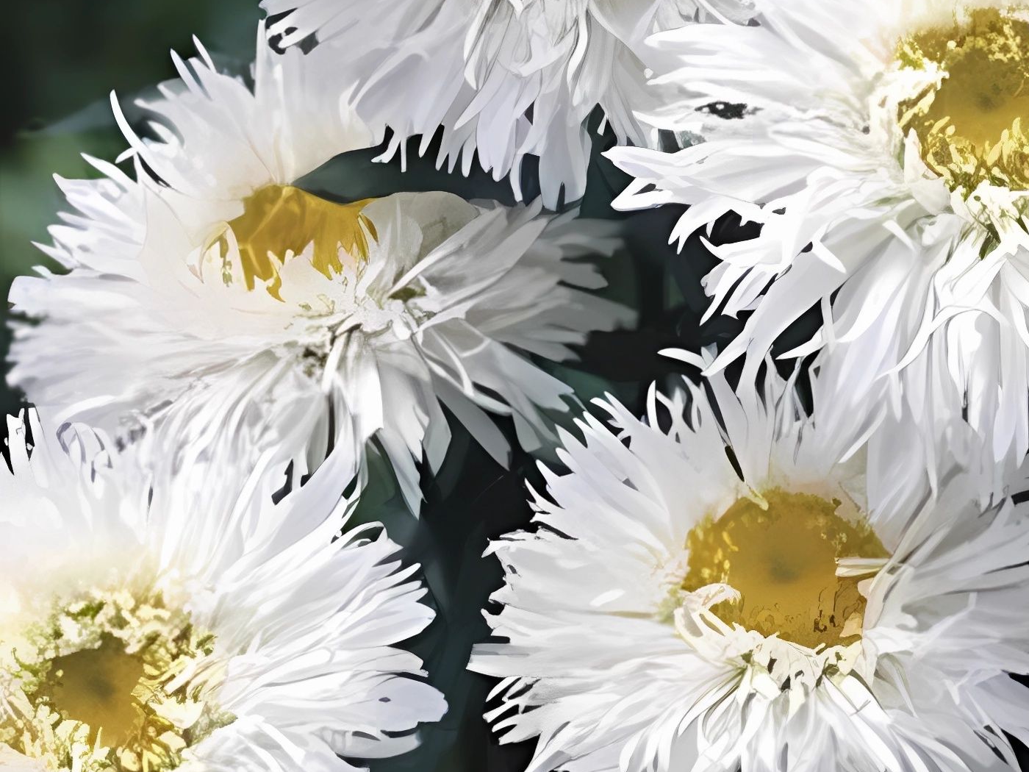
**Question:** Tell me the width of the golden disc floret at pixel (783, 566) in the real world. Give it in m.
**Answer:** Around 0.024m.

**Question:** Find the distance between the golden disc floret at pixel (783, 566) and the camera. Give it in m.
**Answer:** Around 0.356m.

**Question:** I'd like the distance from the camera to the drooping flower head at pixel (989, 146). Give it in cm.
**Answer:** Around 33.9cm.

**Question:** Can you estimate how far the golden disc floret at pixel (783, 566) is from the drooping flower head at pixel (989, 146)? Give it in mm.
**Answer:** Around 63mm.

